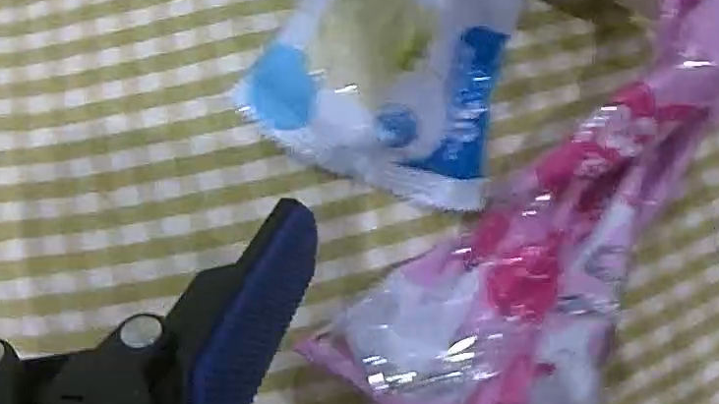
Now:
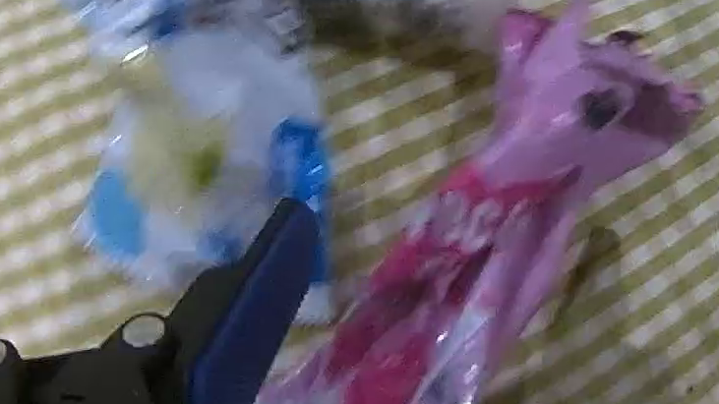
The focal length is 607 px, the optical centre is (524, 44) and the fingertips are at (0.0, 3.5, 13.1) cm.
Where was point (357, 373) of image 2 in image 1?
[496, 259]
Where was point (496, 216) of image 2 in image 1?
[650, 132]
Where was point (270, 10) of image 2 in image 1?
out of view
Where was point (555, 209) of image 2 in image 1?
[683, 140]
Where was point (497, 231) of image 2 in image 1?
[644, 146]
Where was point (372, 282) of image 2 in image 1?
[527, 177]
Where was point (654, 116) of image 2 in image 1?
out of view
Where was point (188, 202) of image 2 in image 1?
[377, 81]
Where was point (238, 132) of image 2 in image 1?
[442, 26]
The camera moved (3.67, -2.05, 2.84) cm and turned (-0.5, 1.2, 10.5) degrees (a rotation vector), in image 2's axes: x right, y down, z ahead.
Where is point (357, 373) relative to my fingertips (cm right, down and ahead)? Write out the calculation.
Same point in image 1: (496, 259)
Lens distortion: too large to triangulate
Estimated depth ~ 11.1 cm
Right of the camera ~ -3.5 cm
Down from the camera ~ 7.0 cm
From the fingertips = (right, down, depth) - fingertips = (-3.5, 7.0, 11.1) - (0.0, 3.5, 13.1) = (-3.5, 3.5, -2.0) cm
Between the fingers? no
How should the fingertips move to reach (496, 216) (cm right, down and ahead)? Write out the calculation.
Same point in image 1: (650, 132)
Lens distortion: small
Without the rotation = (650, 132) rotated by (0.5, -1.2, -10.5) degrees = (650, 103)
Parallax in x = 650 - 496 = 154 px
Pixels from centre = 650 - 524 = 126 px
Depth = (focal length * move right - pixels from centre * move ahead) / parallax = (607 * 3.67 - 126 * 2.84) / 154 = (2227.69 - 357.84) / 154 = 1869.85 / 154 = 12.1 cm
Right of the camera ~ -0.6 cm
Down from the camera ~ 3.6 cm
From the fingertips = (right, down, depth) - fingertips = (-0.6, 3.6, 12.1) - (0.0, 3.5, 13.1) = (-0.6, 0.1, -1.0) cm
Between the fingers? yes
